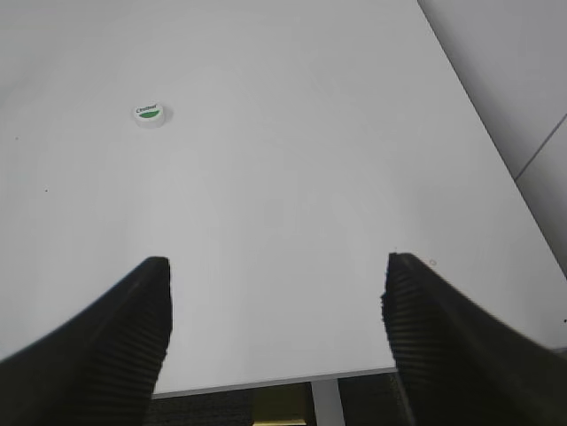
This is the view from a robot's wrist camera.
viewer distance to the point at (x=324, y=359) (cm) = 33.4
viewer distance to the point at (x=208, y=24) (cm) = 57.7
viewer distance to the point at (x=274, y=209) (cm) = 41.2
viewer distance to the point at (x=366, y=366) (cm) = 33.2
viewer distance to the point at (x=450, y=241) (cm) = 40.2
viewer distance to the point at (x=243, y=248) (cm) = 38.5
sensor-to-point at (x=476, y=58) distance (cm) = 56.4
